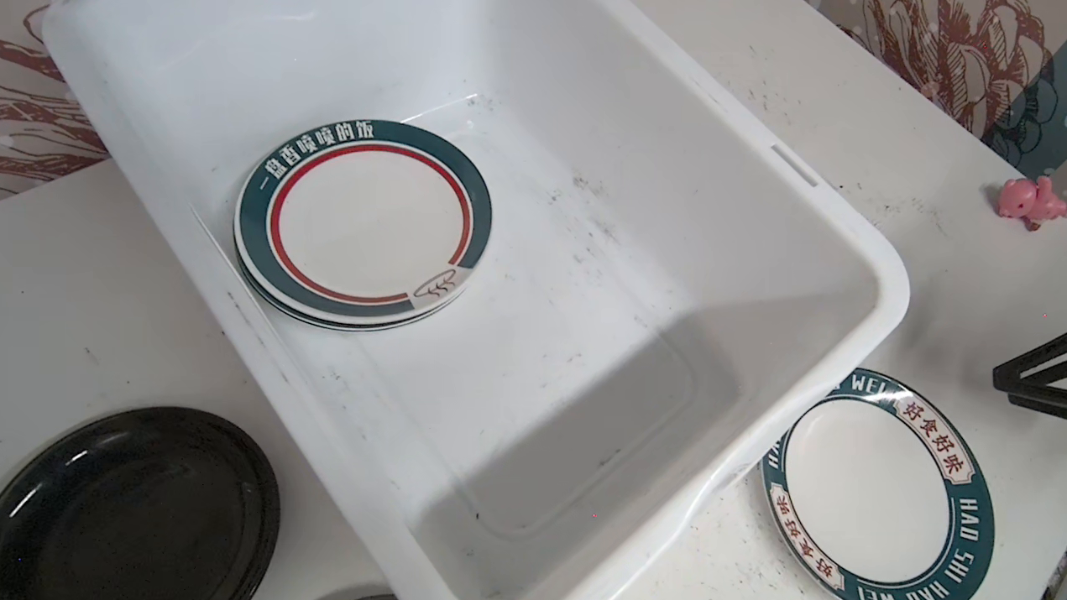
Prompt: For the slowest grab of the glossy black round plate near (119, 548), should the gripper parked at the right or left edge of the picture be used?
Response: right

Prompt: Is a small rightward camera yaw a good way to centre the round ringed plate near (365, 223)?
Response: no

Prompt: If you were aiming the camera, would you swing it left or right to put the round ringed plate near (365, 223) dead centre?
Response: left

